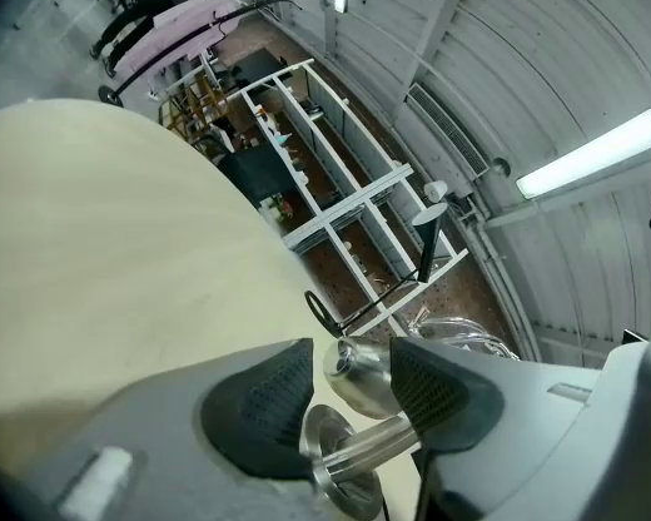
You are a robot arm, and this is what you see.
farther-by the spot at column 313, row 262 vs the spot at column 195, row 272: 1.95 m
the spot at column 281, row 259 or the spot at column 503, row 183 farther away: the spot at column 503, row 183
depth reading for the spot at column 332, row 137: 2.21 m
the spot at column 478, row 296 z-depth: 2.02 m
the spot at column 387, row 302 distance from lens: 2.10 m
